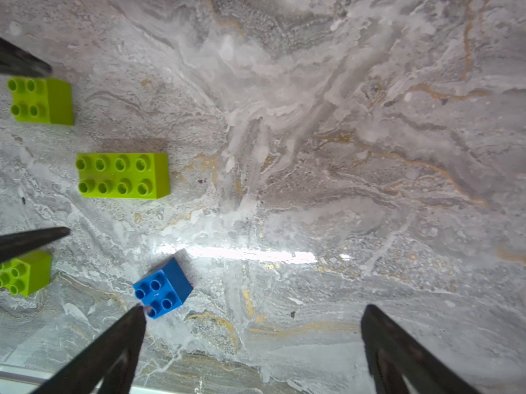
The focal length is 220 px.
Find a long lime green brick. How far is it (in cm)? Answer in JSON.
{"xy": [115, 175], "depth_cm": 16.5}
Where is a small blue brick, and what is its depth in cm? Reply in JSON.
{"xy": [163, 290], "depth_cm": 17.5}
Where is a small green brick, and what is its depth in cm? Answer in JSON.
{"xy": [23, 274], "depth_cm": 19.4}
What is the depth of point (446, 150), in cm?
14.4
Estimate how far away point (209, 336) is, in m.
0.20
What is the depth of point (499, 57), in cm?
13.2
